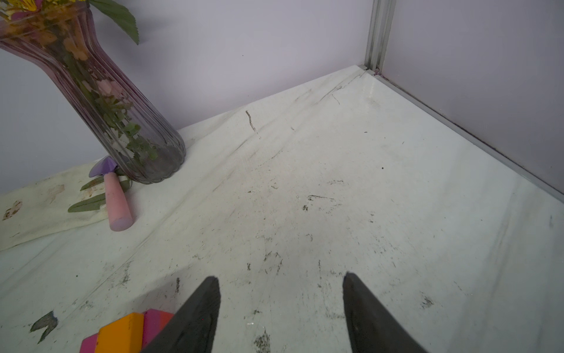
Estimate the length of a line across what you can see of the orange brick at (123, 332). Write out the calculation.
True span ~ 3.5 cm
Opposite edges: (98, 332), (142, 332)
Span in pixels = 142 - 98 = 44 px
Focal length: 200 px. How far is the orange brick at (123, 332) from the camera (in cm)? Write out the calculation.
Distance from the camera = focal length * true span / span in pixels = 200 * 3.5 / 44 = 15.9 cm
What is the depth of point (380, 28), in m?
0.429
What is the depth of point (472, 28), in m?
0.303
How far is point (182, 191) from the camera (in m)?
0.312
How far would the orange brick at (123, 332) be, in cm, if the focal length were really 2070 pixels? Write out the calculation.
Distance from the camera = focal length * true span / span in pixels = 2070 * 3.5 / 44 = 164.7 cm
